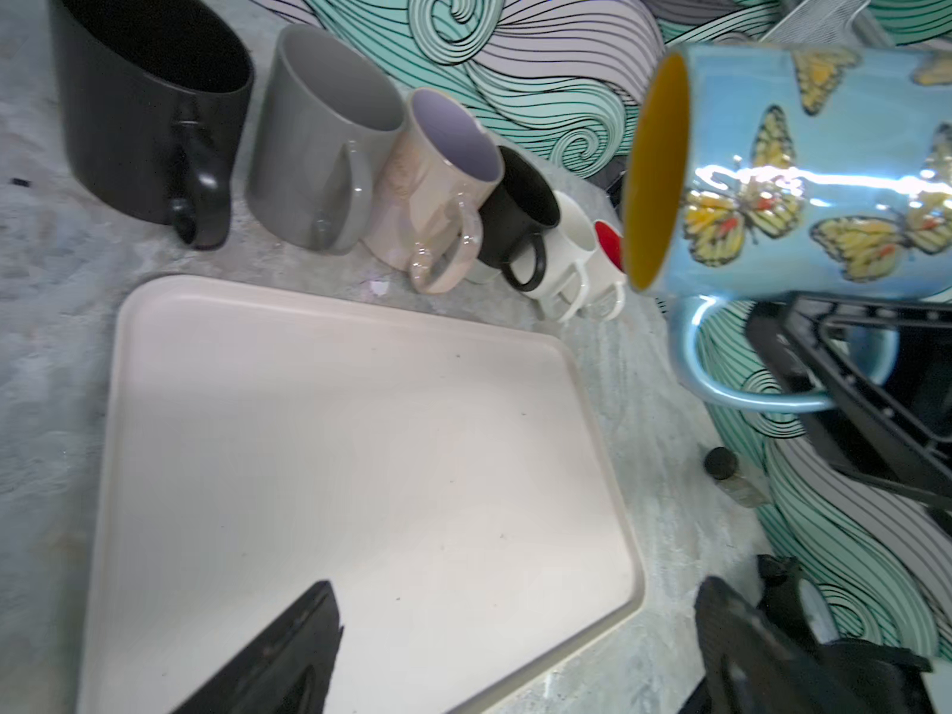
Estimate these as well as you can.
After turning this image 90 degrees to the left, is the grey mug at pixel (331, 125) in the top or bottom half?
bottom
After rotating the image a quarter turn to the right, would the blue butterfly-print ceramic mug at pixel (827, 169) sit above or below the grey mug at pixel (331, 125)?
below
